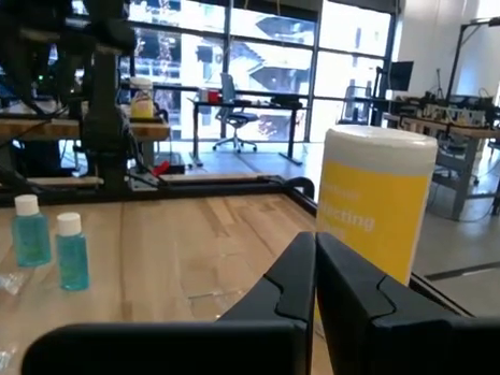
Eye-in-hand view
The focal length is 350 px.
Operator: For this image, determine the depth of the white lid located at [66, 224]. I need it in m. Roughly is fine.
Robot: 0.38 metres.
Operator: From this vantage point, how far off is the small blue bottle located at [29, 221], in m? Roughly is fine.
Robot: 0.43 metres.
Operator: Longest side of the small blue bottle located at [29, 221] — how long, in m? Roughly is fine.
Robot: 0.09 metres.
